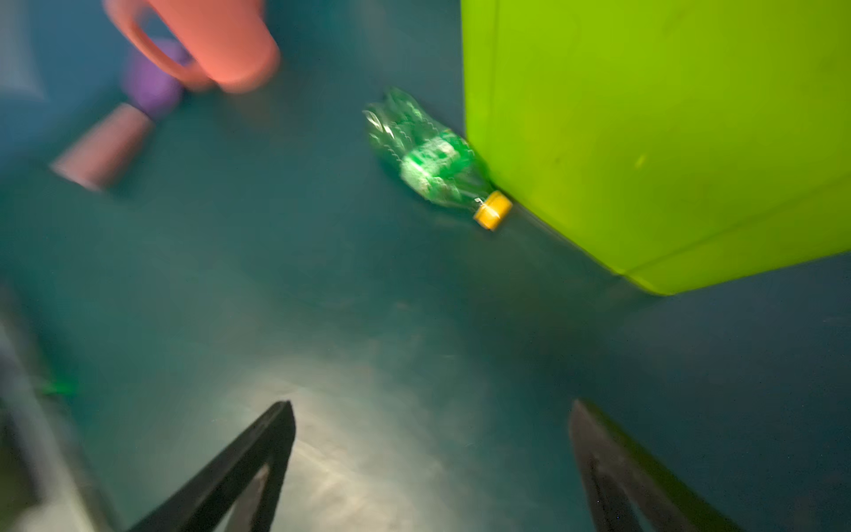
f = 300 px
> What's the left-right and up-down distance between where the gripper is pointing and the green bottle near 432,158 (centimetres)? Number only. Positive means right and down.
0.8, -3.4
> What's the range from the camera to the green bottle near 432,158 (centimetres)? Number only.
26.1
